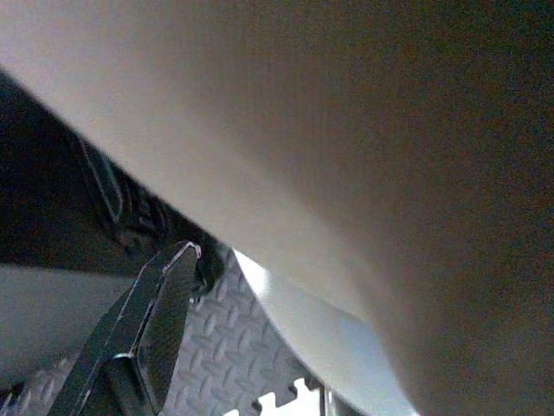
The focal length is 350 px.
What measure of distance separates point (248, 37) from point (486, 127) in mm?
43

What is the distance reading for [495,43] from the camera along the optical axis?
0.054 meters

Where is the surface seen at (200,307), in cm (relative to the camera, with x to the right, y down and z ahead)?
(-14.3, 18.0, 63.3)

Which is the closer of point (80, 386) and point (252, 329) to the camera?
point (80, 386)

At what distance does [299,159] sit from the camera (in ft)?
0.206

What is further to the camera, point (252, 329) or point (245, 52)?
point (252, 329)

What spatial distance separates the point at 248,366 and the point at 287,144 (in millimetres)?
614

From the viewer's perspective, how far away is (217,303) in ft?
2.071

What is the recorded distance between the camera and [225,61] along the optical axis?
0.063 m

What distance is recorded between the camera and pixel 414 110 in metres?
0.058

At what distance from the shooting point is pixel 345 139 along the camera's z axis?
0.060 m

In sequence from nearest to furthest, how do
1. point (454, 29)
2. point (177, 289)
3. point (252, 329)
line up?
1. point (454, 29)
2. point (177, 289)
3. point (252, 329)

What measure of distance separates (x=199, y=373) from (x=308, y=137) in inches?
25.28

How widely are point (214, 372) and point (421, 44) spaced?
0.649 metres

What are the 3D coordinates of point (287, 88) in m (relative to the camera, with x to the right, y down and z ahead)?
(0.001, -0.020, 0.061)

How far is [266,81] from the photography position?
2.40 inches

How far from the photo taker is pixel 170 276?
0.087 m

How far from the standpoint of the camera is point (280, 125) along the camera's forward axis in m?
0.062

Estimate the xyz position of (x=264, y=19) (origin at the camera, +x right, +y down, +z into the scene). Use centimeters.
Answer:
(-0.3, -3.2, 6.0)

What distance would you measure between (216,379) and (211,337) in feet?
0.227

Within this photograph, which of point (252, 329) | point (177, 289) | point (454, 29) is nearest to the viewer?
point (454, 29)

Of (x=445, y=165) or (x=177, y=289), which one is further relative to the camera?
(x=177, y=289)

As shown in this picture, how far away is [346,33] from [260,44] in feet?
0.048
